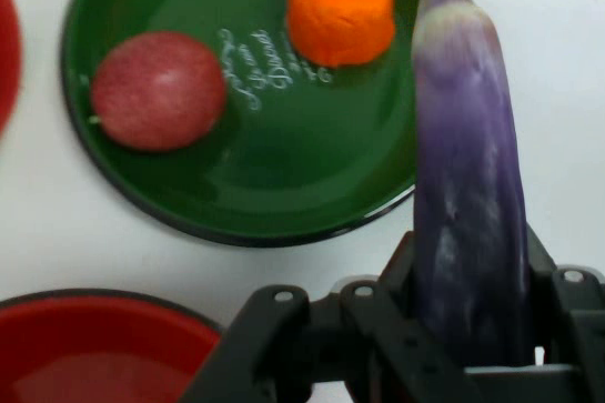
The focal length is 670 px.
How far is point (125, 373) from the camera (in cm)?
31.9
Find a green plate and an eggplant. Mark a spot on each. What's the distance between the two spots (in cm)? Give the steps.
Green plate: pixel (223, 172), depth ≈ 34.8 cm
Eggplant: pixel (466, 184), depth ≈ 15.8 cm
Gap across the image ≈ 9.5 cm
Depth gap = 34.8 - 15.8 = 19.0 cm
Straight-line distance = sqrt(gap across the image^2 + depth gap^2) = sqrt(9.5^2 + 19.0^2) = 21.2 cm
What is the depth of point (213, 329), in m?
0.31
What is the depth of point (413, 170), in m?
0.34
